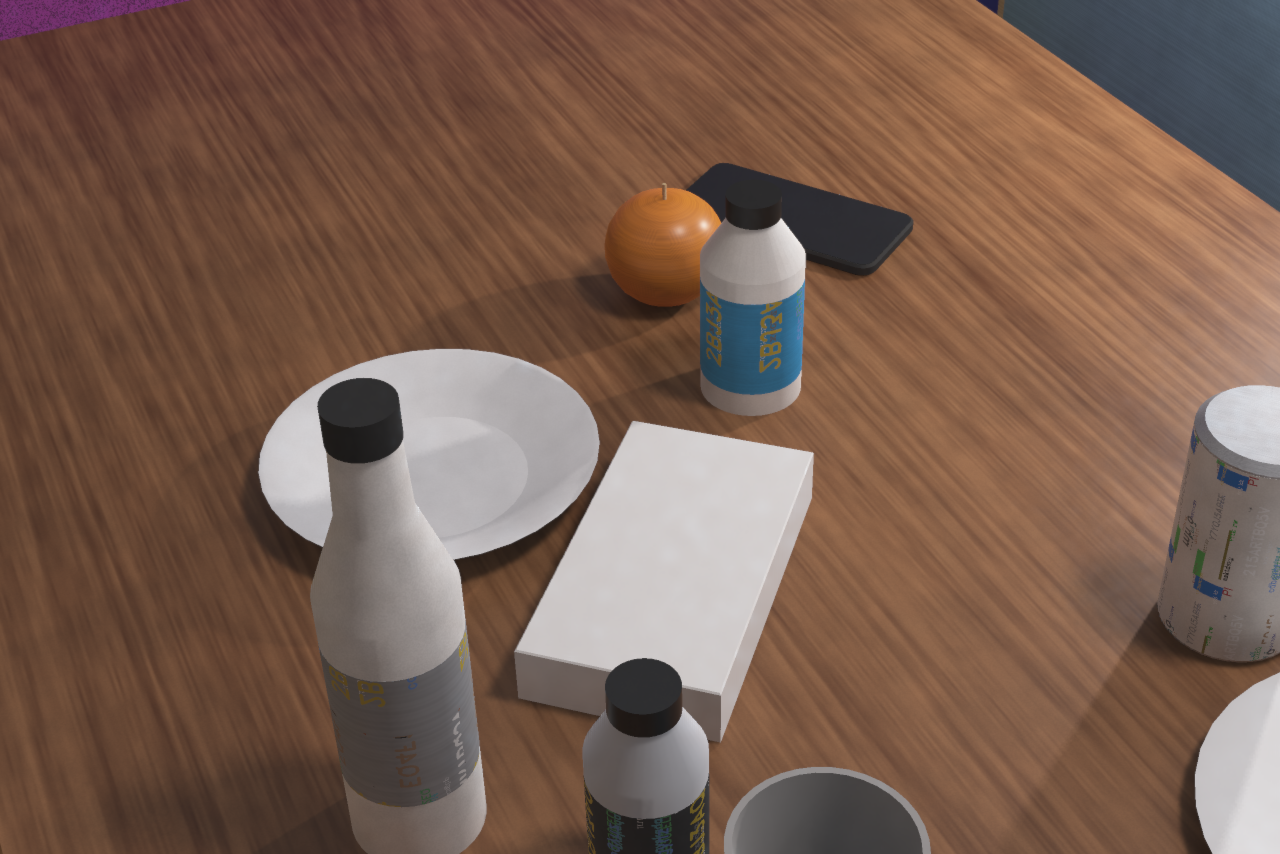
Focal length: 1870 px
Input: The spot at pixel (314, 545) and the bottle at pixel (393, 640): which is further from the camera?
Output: The spot at pixel (314, 545).
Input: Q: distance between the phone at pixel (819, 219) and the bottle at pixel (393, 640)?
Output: 560 millimeters.
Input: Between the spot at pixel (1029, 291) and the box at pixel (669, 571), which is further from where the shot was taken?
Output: The spot at pixel (1029, 291).
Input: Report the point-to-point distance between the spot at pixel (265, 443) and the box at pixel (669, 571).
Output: 246 millimeters.
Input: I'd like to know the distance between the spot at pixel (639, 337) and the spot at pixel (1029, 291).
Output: 242 millimeters.
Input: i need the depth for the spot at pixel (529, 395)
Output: 1044 millimeters.
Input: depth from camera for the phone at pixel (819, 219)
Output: 1195 millimeters.
